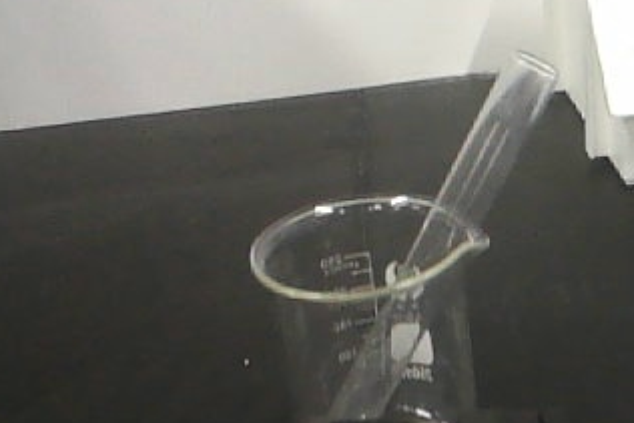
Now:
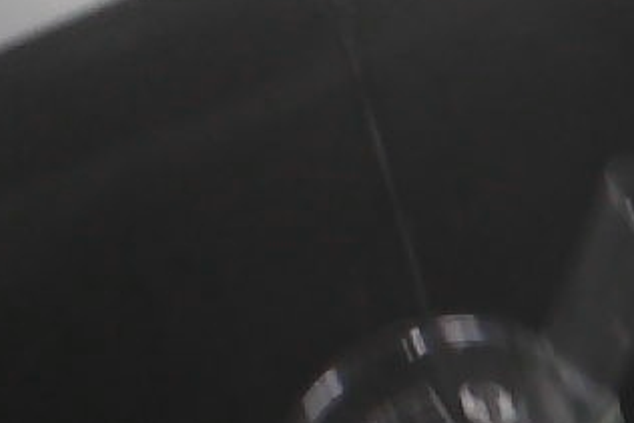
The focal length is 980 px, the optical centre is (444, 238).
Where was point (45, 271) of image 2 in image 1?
[69, 244]
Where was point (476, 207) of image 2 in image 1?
hidden
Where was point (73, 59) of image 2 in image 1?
[136, 135]
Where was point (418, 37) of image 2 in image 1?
[412, 162]
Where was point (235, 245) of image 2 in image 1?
[230, 249]
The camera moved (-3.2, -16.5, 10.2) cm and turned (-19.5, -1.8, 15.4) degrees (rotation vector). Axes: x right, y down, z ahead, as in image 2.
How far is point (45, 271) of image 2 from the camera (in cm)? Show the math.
Same point in image 1: (69, 244)
Lens distortion: small
Without the rotation = (69, 244) rotated by (19.5, 1.8, -15.4) degrees = (60, 6)
Shift in y = 6 - 271 = -265 px
Pixels from centre = 6 - 238 = -232 px
Depth = (focal length * move down - pixels from centre * move ahead) / shift = (980 * (-16.5) - (-232) * 10.2) / (-265) = (-16170 - (-2366.4)) / (-265) = -13803.6 / (-265) = 52.1 cm
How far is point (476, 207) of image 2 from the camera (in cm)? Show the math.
Same point in image 1: hidden, so can't triangulate
Depth by eye ≈ 43.8 cm
